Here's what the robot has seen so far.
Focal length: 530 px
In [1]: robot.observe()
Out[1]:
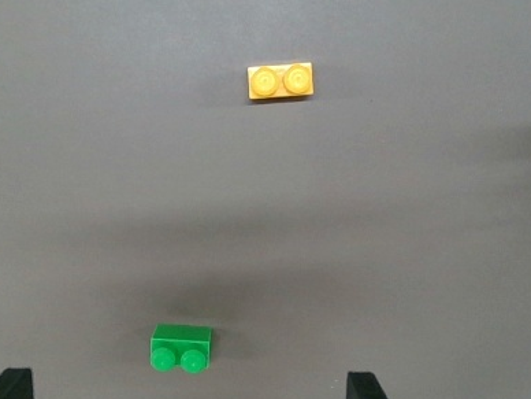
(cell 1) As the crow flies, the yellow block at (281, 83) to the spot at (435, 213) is 9 inches.
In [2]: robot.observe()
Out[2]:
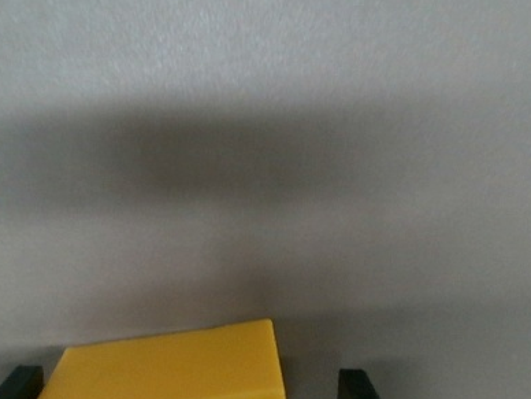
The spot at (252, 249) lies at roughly 6 inches from the camera.
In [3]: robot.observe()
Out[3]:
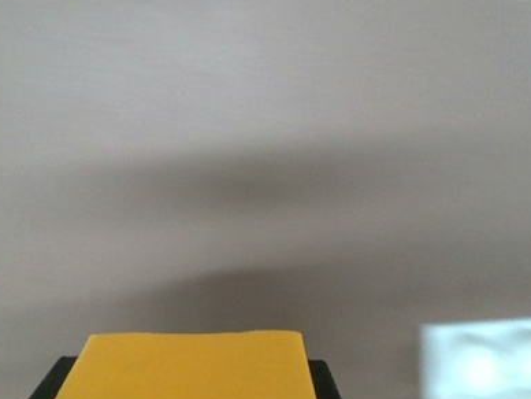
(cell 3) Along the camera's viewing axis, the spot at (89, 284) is 10 inches out.
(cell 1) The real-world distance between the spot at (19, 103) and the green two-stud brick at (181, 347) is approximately 12 inches.
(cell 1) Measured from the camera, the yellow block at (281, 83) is 20 inches away.
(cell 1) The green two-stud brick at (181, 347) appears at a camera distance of 22 inches.
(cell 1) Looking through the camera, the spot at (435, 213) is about 23 inches away.
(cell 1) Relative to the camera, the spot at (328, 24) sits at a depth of 21 inches.
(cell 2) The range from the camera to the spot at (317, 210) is 6 inches.
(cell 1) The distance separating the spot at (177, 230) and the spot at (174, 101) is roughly 5 inches.
